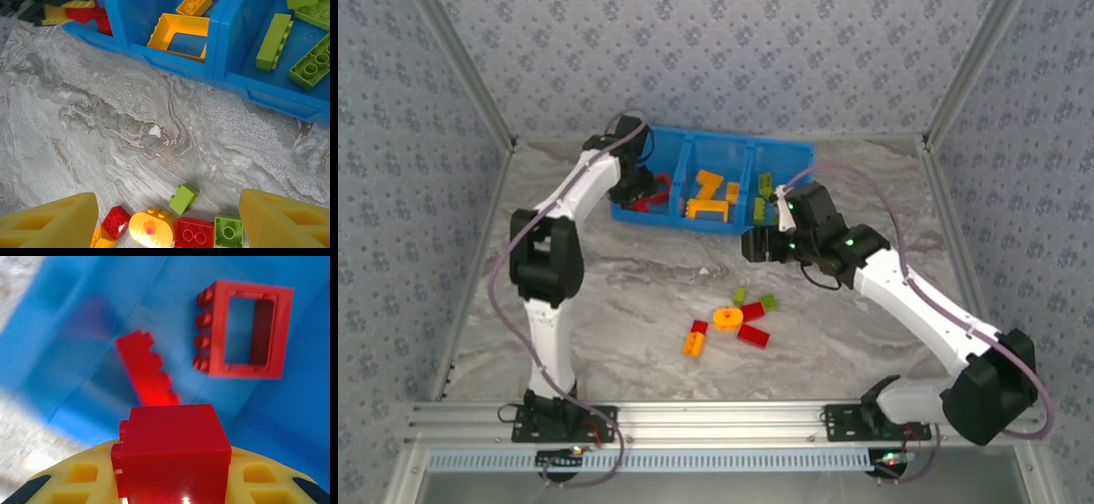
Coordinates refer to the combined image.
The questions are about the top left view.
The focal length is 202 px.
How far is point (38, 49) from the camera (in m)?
0.484
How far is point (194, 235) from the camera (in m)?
0.242
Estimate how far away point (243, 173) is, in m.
0.256
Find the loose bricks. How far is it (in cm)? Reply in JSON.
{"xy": [193, 230], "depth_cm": 24.4}
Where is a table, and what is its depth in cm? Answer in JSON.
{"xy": [103, 119], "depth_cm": 36.1}
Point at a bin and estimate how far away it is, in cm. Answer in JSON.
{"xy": [176, 60], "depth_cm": 26.6}
